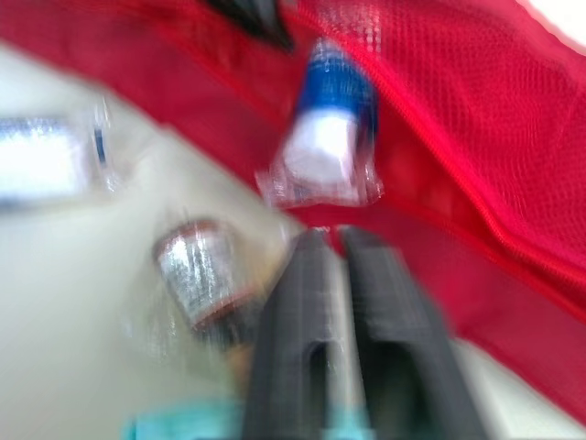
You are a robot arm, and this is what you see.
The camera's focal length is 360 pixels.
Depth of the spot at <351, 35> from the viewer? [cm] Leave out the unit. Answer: 13.8
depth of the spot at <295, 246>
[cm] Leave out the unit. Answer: 7.6
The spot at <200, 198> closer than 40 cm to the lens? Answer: Yes.
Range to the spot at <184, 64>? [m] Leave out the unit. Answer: 0.159
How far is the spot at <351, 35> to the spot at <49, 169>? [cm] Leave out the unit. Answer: 13.8
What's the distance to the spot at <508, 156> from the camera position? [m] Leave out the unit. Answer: 0.144
